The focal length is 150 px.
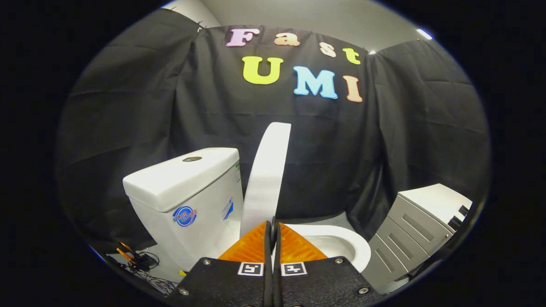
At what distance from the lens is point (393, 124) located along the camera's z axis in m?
0.925

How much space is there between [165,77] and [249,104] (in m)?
0.735

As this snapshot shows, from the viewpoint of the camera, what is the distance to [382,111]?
1.019m

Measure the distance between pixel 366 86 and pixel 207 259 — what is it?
1.647m

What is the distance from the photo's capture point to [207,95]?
951 millimetres

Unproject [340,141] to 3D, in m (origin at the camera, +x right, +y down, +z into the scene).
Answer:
(0.536, -0.119, 1.114)

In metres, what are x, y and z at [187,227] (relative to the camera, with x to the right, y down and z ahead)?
(-0.140, 0.135, 0.184)

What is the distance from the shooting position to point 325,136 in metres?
1.087

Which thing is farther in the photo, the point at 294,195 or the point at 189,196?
the point at 294,195

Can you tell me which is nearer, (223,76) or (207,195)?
(207,195)

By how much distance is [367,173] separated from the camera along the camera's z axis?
112.2cm

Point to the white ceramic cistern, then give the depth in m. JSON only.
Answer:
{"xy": [187, 191], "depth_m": 0.197}

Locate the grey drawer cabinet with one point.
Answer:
[413,232]

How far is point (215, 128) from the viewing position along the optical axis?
99.1 centimetres

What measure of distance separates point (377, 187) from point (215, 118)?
143.6 centimetres

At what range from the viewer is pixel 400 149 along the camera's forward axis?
2.815 feet

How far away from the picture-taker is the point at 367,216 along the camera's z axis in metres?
1.028

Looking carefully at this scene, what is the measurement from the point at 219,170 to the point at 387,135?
1.284 meters

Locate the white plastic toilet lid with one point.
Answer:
(266, 178)

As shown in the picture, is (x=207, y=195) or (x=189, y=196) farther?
(x=207, y=195)
